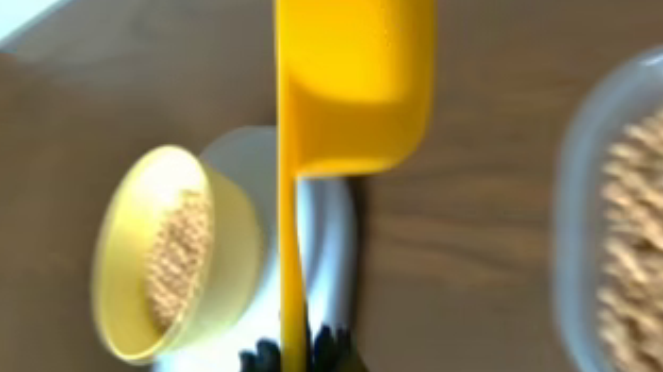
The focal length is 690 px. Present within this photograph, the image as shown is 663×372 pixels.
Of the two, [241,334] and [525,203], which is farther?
[241,334]

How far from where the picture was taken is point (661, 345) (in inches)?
8.11

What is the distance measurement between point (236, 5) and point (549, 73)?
0.295 metres

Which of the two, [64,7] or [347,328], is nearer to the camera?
[347,328]

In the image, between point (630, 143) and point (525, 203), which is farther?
point (525, 203)

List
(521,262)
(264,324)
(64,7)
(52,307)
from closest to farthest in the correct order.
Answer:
(521,262) → (264,324) → (52,307) → (64,7)

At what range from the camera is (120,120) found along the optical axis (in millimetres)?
643

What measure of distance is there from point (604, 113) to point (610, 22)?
0.350 ft

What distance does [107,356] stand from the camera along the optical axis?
54.9 centimetres

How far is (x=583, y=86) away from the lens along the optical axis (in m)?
0.312

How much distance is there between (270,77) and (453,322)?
9.09 inches

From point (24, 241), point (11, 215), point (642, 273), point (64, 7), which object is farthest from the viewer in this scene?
point (64, 7)

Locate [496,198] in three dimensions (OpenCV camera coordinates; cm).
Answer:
(7.7, 0.6, 33.0)

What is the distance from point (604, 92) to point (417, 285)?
155 millimetres

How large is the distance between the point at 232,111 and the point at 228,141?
88mm

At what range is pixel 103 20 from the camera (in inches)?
29.18

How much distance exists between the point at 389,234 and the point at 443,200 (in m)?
0.036

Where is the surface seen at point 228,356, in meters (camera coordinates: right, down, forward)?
(-0.060, 0.098, 0.400)

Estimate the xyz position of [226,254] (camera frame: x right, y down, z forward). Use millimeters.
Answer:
(-53, 34, 347)

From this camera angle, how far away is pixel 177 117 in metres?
0.566

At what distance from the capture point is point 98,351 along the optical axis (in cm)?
56.0

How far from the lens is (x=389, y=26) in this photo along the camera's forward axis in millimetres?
120

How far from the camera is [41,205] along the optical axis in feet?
2.399
